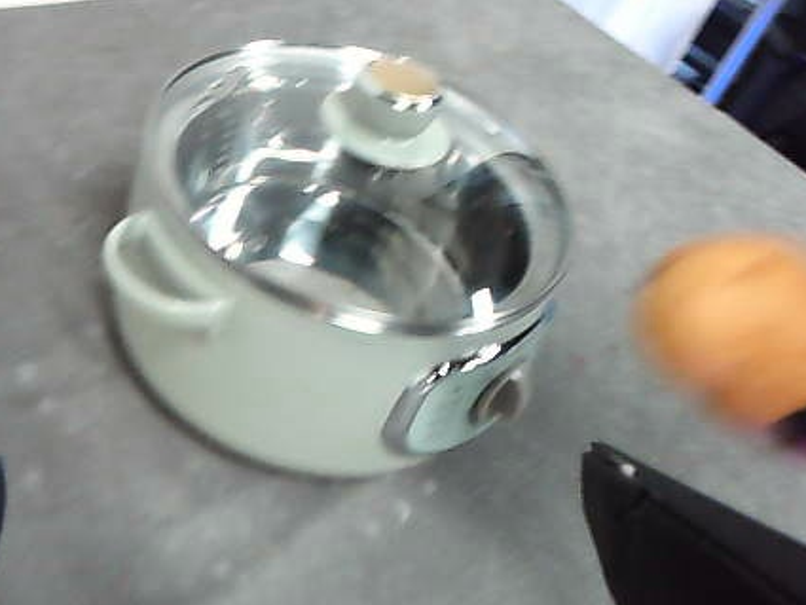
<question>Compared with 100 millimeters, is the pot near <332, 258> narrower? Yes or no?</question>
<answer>no</answer>
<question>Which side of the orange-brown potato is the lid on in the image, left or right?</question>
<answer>left</answer>
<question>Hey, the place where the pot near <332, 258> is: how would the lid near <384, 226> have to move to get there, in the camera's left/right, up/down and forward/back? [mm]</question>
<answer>33 millimeters left, 21 millimeters down, 14 millimeters forward</answer>
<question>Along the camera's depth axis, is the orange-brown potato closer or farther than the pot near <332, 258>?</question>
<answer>closer</answer>
